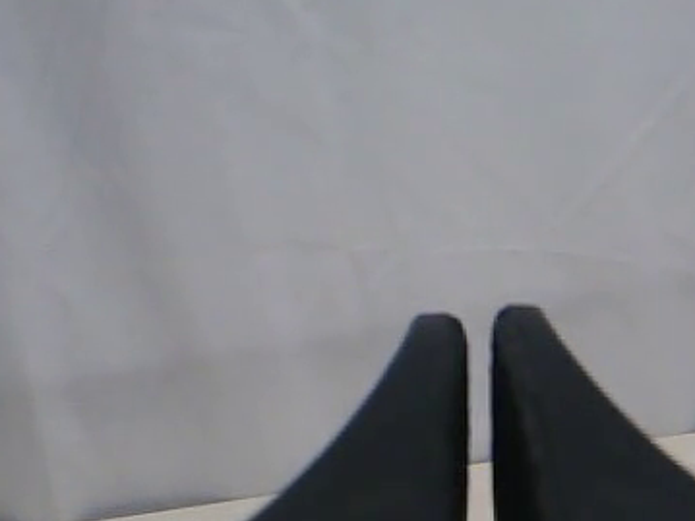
distance the surface at 175,146 and the surface at 124,55
[A] 3.0 in [B] 1.8 in [C] 5.1 in
[A]
Please give distance of the pale curtain seen at 401,22 from the surface at 107,74.
[A] 8.8 in [B] 14.9 in [C] 25.2 in [D] 42.7 in
[A]
How far off is the surface at 423,382 from the surface at 221,314?
[A] 131.2 in [B] 26.5 in [C] 45.2 in [D] 77.0 in
[B]
depth of the pale curtain seen at 401,22
[A] 39.4 in [B] 26.7 in
[B]
How far from the camera would you say the surface at 107,74 is?
[A] 19.3 in [B] 28.4 in
[B]
Let me know the depth of the surface at 95,37.
[A] 10.4 in [B] 46.3 in [C] 17.1 in [D] 28.1 in
[D]
depth check: the surface at 601,223 vs the surface at 423,382, which is farther
[A] the surface at 423,382 [B] the surface at 601,223
[B]
